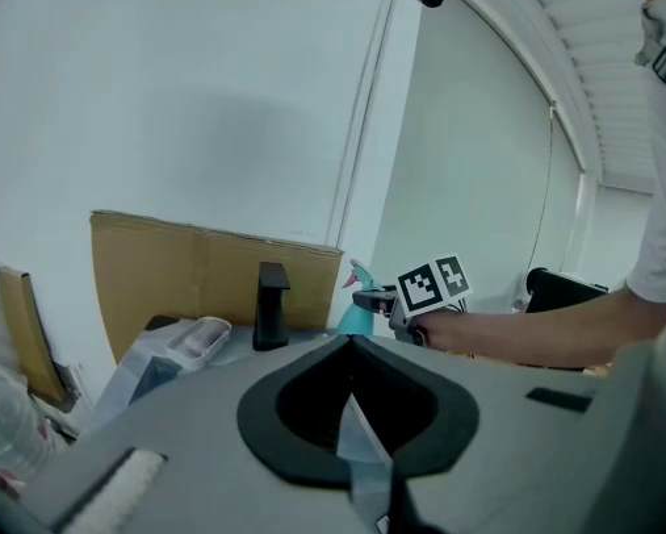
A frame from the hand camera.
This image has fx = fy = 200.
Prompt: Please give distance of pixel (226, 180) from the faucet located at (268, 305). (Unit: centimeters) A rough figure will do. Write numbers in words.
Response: twenty-seven centimetres

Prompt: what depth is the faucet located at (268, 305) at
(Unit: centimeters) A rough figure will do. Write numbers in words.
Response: thirty-four centimetres

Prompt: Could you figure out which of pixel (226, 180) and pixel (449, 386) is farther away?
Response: pixel (226, 180)

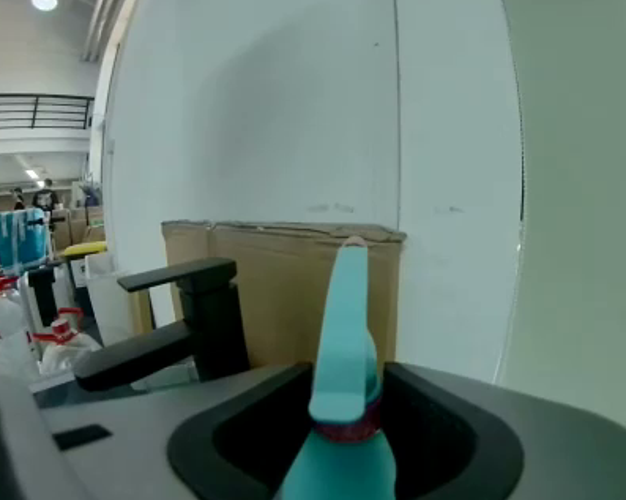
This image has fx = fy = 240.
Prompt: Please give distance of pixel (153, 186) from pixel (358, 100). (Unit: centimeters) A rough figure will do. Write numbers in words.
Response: sixty-eight centimetres

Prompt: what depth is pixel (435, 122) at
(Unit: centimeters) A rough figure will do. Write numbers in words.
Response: sixteen centimetres

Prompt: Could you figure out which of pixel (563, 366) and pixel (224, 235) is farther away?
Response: pixel (224, 235)

